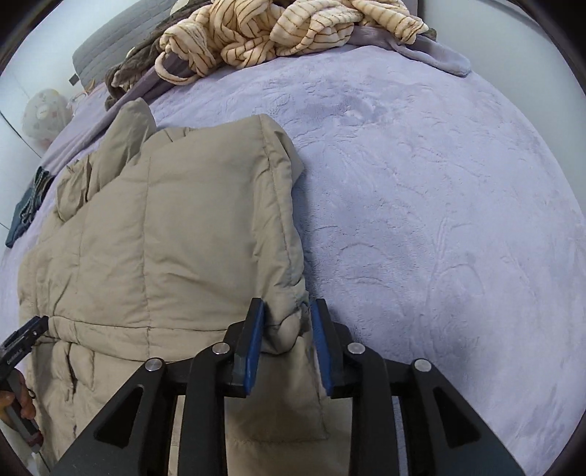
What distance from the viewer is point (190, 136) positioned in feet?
0.536

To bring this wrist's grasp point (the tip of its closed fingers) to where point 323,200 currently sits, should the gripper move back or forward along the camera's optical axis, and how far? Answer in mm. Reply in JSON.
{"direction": "forward", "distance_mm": 35}

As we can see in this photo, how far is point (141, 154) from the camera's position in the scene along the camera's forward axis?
0.190 meters

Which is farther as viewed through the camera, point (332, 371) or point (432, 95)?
point (432, 95)

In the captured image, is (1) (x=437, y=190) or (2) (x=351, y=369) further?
(1) (x=437, y=190)

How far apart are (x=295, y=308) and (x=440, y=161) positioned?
0.177 meters

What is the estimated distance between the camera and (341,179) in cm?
16.9

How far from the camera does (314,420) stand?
0.287 ft

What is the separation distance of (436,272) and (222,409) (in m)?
0.145

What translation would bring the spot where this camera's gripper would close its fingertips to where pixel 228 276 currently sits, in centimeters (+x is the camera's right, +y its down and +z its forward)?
(-3.3, -2.2, -1.1)

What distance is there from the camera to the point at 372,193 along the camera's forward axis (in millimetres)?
159

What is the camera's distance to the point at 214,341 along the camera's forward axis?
0.358 feet

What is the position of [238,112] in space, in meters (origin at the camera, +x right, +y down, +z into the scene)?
(-0.059, -0.166, 0.232)

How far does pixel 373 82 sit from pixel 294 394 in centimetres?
32.9

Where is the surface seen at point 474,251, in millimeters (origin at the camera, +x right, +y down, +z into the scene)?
(138, 1, 125)

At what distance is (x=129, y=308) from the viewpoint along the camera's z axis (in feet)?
0.375

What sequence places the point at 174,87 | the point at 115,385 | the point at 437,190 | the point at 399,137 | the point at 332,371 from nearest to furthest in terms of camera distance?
the point at 332,371 < the point at 115,385 < the point at 437,190 < the point at 399,137 < the point at 174,87

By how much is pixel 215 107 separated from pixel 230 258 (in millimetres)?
248

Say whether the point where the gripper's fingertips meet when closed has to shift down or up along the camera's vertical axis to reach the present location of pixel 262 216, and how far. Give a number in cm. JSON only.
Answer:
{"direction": "up", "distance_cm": 5.6}

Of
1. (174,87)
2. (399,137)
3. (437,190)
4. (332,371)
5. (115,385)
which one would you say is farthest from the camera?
(174,87)

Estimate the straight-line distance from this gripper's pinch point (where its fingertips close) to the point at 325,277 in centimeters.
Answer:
3.2

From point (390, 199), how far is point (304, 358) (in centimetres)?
12.6

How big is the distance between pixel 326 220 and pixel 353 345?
3.83 inches

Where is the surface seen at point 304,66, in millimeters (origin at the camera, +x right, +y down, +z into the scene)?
(27, -282, 262)

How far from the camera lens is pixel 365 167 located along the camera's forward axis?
6.68 inches

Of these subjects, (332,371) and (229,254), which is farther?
(229,254)

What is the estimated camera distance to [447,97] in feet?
0.611
